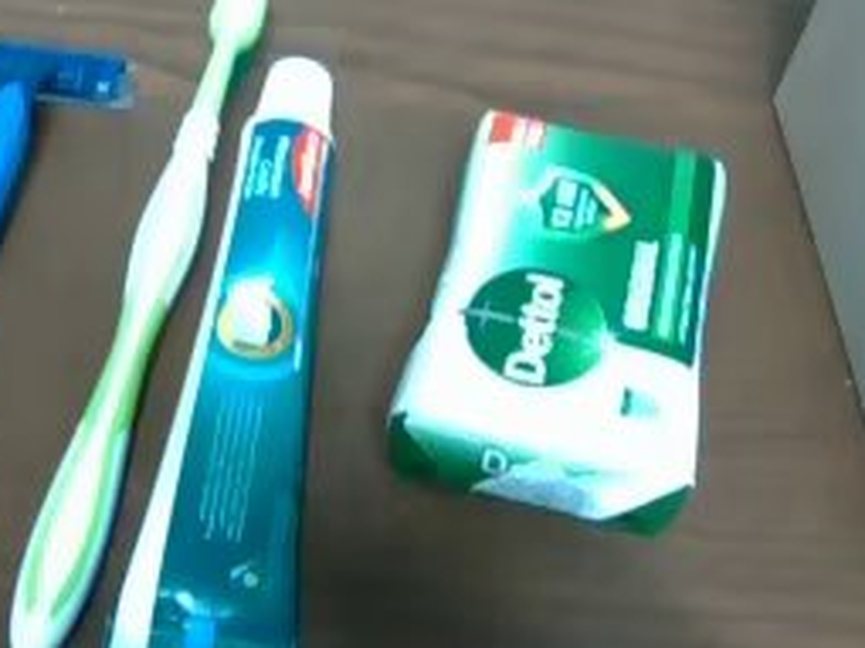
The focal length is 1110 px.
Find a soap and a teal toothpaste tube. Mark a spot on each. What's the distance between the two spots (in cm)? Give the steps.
Soap: at (544, 405), depth ≈ 20.3 cm
Teal toothpaste tube: at (205, 619), depth ≈ 19.7 cm
Difference in the image plane ≈ 7.2 cm
Depth difference = 20.3 - 19.7 = 0.6 cm
Straight-line distance = √(difference in the image plane² + depth difference²) = √(7.2² + 0.6²) = 7.2 cm
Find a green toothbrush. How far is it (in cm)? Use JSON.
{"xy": [62, 554], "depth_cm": 20.2}
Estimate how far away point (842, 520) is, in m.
0.226
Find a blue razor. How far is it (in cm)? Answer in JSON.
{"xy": [25, 72], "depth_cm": 27.4}
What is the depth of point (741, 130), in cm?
28.9
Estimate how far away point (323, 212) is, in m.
0.251
